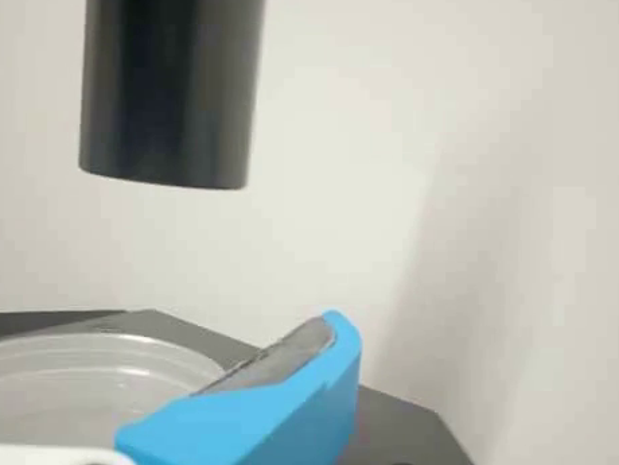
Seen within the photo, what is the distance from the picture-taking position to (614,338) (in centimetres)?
31.0

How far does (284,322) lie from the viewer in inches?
16.35

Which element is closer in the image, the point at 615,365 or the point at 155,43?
the point at 155,43

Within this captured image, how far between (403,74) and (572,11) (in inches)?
3.56

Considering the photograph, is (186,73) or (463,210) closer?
(186,73)

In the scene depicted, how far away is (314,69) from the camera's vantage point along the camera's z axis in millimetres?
371

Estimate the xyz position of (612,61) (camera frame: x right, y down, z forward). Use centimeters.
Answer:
(15.0, -8.4, 30.1)

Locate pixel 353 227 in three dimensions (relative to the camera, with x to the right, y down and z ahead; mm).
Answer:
(28, -3, 382)

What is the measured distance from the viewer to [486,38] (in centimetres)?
32.5

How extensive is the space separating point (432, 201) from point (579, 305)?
9.9 cm

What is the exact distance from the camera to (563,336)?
0.326 metres

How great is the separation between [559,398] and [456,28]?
8.34 inches

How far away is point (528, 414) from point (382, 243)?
132 millimetres

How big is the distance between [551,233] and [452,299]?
0.226 ft

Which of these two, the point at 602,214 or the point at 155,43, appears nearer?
the point at 155,43

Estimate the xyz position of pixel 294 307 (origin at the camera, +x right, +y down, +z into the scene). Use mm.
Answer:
(-11, 53, 409)

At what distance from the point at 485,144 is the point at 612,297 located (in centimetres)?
10.6

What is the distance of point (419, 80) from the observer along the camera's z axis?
0.344 meters

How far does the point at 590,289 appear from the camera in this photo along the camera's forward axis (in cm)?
31.8

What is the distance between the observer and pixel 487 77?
32.8 centimetres

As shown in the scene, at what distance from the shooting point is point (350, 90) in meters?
0.364
